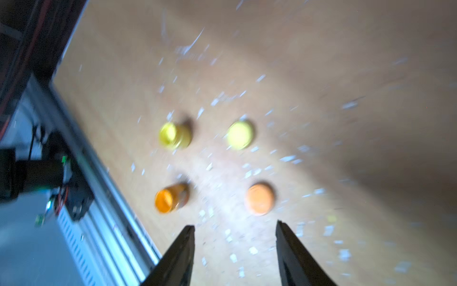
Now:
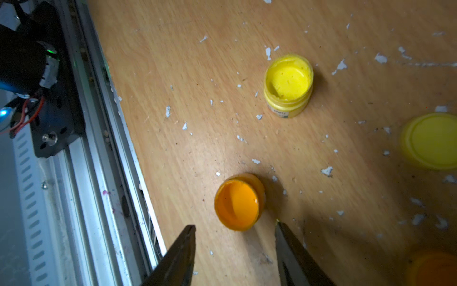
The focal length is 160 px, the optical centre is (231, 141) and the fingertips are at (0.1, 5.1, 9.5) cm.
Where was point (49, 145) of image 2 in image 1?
[78, 213]
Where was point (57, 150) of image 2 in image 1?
[83, 213]
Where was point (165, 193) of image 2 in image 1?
[144, 212]
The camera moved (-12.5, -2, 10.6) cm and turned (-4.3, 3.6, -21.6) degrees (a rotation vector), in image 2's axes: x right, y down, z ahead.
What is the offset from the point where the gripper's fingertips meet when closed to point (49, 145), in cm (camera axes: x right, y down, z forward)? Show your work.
Match in image 1: (78, 213)
Lens distortion: small
Corrected for the turn = (78, 213) rotated by (4.3, -3.6, 21.6) degrees = (46, 138)
Shift in y = 138 - 145 = -7 px, too small to triangulate
Depth by eye ≈ 18.8 cm
Right of the camera = (x - centre x) · depth / focal length = (49 - 231) · 18.8 / 160 = -21.4 cm
Down from the camera = (y - centre y) · depth / focal length = (145 - 141) · 18.8 / 160 = 0.5 cm
Offset = (right, down, depth) - fingertips = (-21.4, 0.5, 18.8) - (0.1, 5.1, 9.5) = (-21.5, -4.6, 9.3) cm
Is that point where the fingertips would close? no
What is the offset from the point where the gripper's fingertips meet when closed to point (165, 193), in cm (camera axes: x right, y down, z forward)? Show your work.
Match in image 1: (144, 212)
Lens distortion: small
Corrected for the turn = (144, 212) rotated by (4.3, -3.6, 21.6) degrees = (114, 162)
Shift in x = 114 - 165 = -51 px
Pixels from centre = 114 - 231 = -117 px
Depth = (focal length · move right - pixels from centre · move ahead) / shift = (160 · (-12.5) - (-117) · 10.6) / (-51) = (-2000 - (-1240.2)) / (-51) = -759.8 / (-51) = 14.9 cm
Right of the camera ≈ -6.1 cm
Down from the camera ≈ 4.5 cm
Offset = (right, down, depth) - fingertips = (-6.1, 4.5, 14.9) - (0.1, 5.1, 9.5) = (-6.2, -0.6, 5.4) cm
Is that point where the fingertips would close? no
